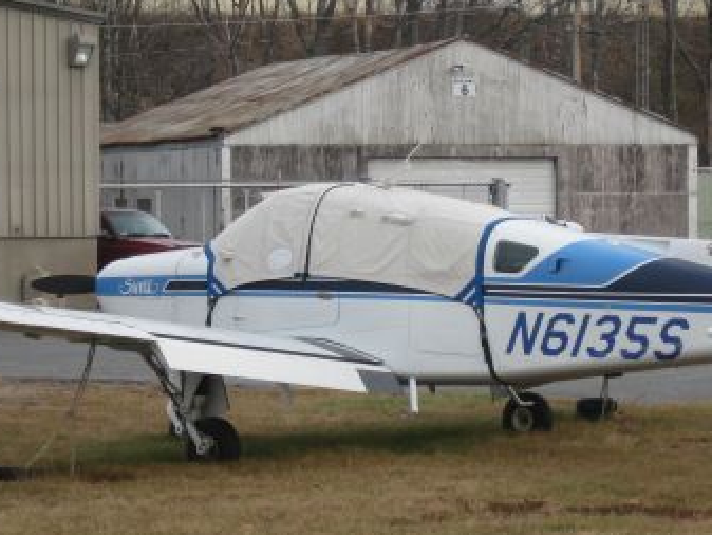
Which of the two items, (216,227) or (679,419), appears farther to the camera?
(216,227)

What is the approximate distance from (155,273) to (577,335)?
11.1 feet

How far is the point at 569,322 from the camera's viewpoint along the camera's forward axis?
567 inches

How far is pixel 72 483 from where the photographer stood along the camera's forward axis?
43.7 feet

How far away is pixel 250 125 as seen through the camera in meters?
37.4

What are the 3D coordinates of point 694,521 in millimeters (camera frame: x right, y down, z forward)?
(1876, 1408, 11514)

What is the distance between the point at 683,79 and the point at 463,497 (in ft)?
209

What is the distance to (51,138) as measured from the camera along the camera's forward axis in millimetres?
30153

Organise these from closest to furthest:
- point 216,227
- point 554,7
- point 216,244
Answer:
1. point 216,244
2. point 216,227
3. point 554,7

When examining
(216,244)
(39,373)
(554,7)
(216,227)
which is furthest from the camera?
(554,7)

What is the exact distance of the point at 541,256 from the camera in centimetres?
1456

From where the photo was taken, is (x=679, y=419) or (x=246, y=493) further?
(x=679, y=419)

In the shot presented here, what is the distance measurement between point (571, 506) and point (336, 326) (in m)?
3.40

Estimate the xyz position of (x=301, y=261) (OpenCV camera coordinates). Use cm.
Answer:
(-40, -5, 1526)

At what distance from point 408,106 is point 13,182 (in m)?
11.3

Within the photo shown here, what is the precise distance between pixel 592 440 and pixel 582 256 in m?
1.61

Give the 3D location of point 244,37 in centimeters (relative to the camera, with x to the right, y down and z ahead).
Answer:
(-349, -719, 6524)

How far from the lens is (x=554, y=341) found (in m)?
14.5

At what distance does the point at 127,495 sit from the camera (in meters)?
12.8

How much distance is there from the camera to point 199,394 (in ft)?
47.9

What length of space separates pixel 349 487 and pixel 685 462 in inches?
98.3

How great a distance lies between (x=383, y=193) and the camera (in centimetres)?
1519
